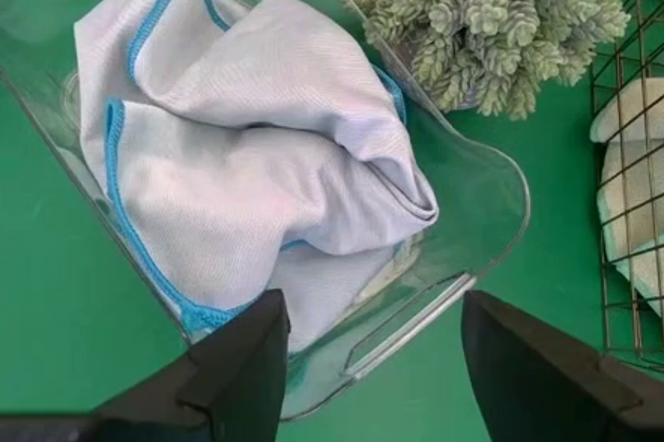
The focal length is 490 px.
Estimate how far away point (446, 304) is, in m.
0.206
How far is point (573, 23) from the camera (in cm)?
24.7
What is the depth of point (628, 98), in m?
0.331
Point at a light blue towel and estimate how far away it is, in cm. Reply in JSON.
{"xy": [257, 145], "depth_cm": 26.0}
